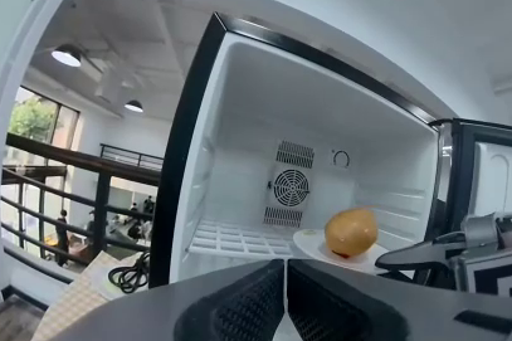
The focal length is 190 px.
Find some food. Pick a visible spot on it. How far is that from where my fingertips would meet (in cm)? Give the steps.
Where the fingertips would meet: at (297, 254), depth: about 11.0 cm
Food: at (351, 233), depth: about 23.5 cm
Ahead = object depth - fingertip depth = 23.5 - 11.0 = 12.5 cm
Right of the fingertips: about 8.1 cm
Down from the fingertips: about 3.4 cm
Total distance = sqrt(ahead^2 + right^2 + down^2) = sqrt(12.5^2 + 8.1^2 + 3.4^2) = 15.3 cm
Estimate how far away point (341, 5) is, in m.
1.199
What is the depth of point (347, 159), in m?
0.478
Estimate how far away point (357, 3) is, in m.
1.258
